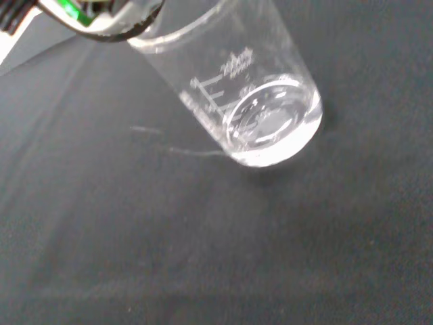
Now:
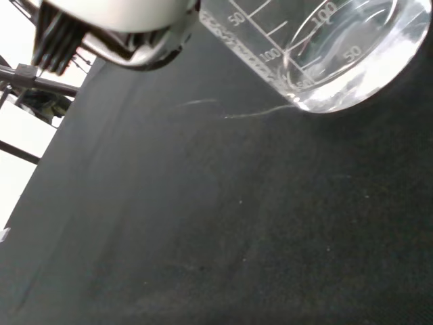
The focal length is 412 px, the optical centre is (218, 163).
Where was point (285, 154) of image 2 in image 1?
[221, 189]
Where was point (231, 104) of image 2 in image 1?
[175, 140]
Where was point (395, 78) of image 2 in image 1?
[296, 153]
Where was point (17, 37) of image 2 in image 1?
out of view
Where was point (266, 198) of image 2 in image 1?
[206, 218]
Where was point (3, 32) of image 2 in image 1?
out of view
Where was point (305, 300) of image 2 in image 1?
[233, 287]
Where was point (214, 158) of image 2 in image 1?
[161, 181]
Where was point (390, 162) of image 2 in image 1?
[289, 207]
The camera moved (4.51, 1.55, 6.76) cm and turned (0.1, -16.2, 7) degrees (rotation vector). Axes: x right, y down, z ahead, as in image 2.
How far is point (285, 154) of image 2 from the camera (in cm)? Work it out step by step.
Same point in image 1: (221, 189)
Lens distortion: small
With the camera's turn undone = (221, 189) rotated by (-0.1, 16.2, -7) degrees = (344, 183)
Disparity in x = 344 - 285 = 59 px
Pixels from centre = 344 - 218 = 126 px
Depth = (focal length × move right - pixels from centre × move ahead) / disparity = (412 × 4.51 - 126 × 6.76) / 59 = (1858.12 - 851.76) / 59 = 1006.36 / 59 = 17.1 cm
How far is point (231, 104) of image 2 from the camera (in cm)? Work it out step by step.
Same point in image 1: (175, 140)
Lens distortion: small
With the camera's turn undone = (175, 140) rotated by (-0.1, 16.2, -7) degrees = (290, 139)
Disparity in x = 290 - 231 = 59 px
Pixels from centre = 290 - 218 = 72 px
Depth = (focal length × move right - pixels from centre × move ahead) / disparity = (412 × 4.51 - 72 × 6.76) / 59 = (1858.12 - 486.72) / 59 = 1371.4 / 59 = 23.2 cm
